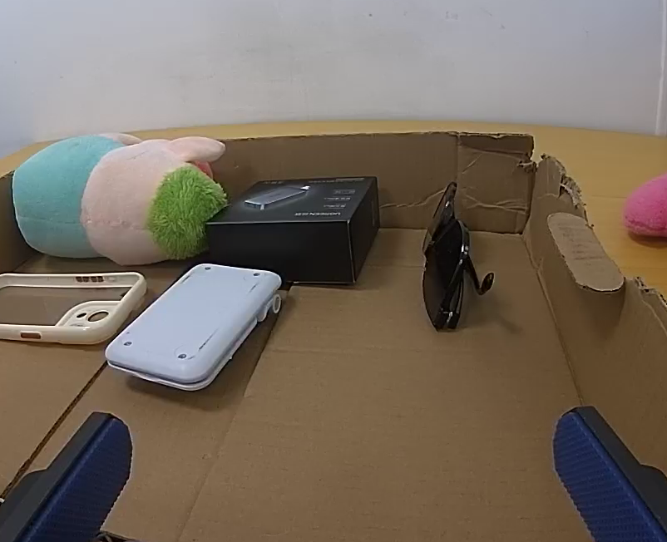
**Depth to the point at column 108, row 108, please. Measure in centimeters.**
roughly 93.4 cm

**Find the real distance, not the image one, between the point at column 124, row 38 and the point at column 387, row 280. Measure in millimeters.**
roughly 827 mm

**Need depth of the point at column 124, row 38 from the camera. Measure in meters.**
roughly 0.863 m

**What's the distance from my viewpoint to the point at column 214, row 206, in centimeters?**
roughly 34.1 cm

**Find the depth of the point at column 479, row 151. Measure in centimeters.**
roughly 38.2 cm

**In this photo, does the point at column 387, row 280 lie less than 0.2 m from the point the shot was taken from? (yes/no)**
no

